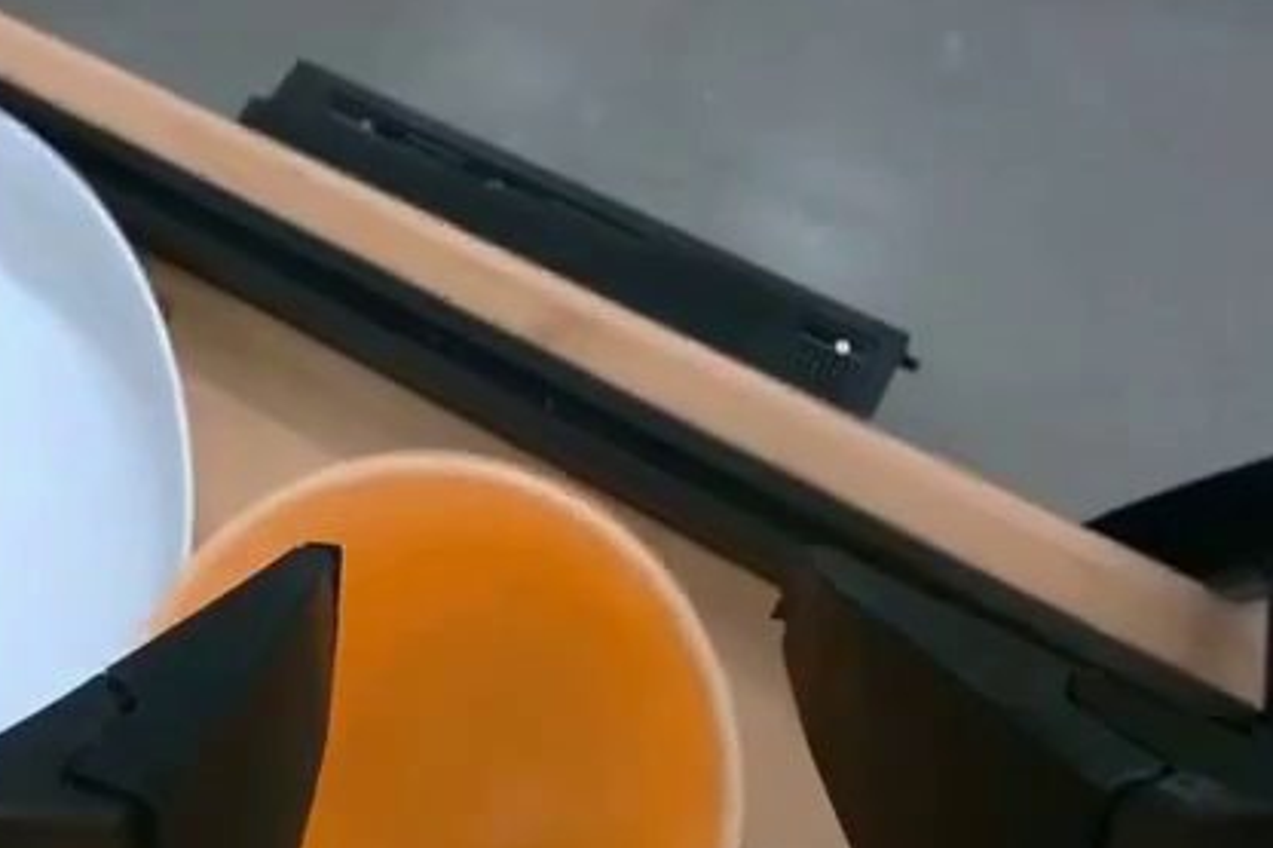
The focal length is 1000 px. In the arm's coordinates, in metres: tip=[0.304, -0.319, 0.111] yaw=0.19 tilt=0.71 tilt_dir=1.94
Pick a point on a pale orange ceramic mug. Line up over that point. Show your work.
Pale orange ceramic mug: pixel (524, 818)
Where the gripper would land: (604, 655)
Offset right in the image ≈ -0.015 m
Offset up in the image ≈ -0.025 m
Image right, in the arm's axes = (cos(yaw), sin(yaw)) = (cos(0.19), sin(0.19)) = (0.982, 0.189)
Image up, in the arm's axes = (-sin(yaw), cos(yaw)) = (-0.189, 0.982)
Move = offset right × image right + offset up × image up = -0.015 × (0.982, 0.189) + (-0.025) × (-0.189, 0.982) = (-0.010, -0.027) m
Goal = tip + move = (0.304, -0.319) + (-0.010, -0.027) = (0.294, -0.346) m
Distance to move = √((-0.010)² + (-0.027)²) = 0.029 m
Lined up already (within 0.02 m)? 0.029 ≥ 0.02, so no
